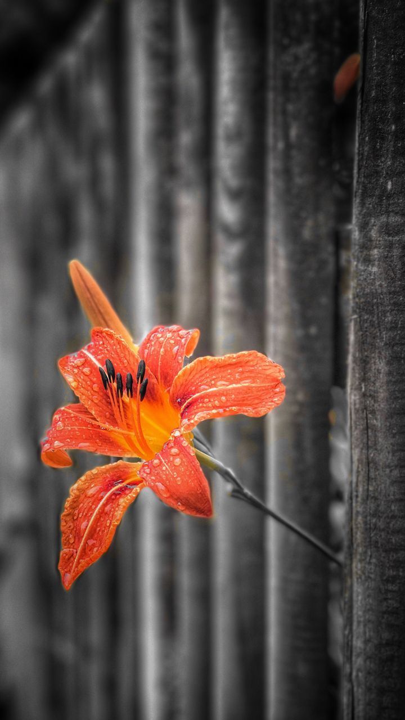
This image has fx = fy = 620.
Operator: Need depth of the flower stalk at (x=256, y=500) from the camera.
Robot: around 25.2 centimeters
